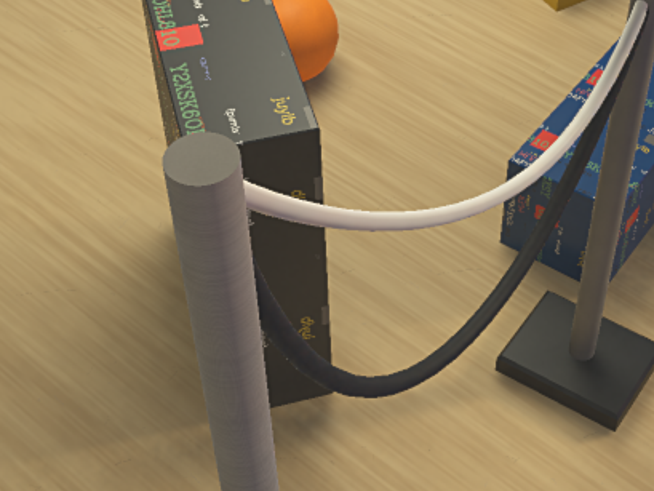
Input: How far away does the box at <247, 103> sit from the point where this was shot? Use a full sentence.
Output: Relative to the camera, the box at <247, 103> sits at a depth of 21.8 in.
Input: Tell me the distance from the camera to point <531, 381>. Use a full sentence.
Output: The image puts point <531, 381> at a depth of 26.7 in.
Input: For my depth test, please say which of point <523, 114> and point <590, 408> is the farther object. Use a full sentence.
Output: As for point <523, 114> and point <590, 408>, the farther away is point <523, 114>.
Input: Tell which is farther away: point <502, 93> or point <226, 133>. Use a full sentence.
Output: Given point <502, 93> and point <226, 133>, the farther one from the lens is point <502, 93>.
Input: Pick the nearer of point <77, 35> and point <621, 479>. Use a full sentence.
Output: Checking point <77, 35> against point <621, 479>, the one with less depth is point <621, 479>.
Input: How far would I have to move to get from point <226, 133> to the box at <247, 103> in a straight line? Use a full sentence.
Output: The box at <247, 103> lies at a distance from point <226, 133> of about 0.8 in.
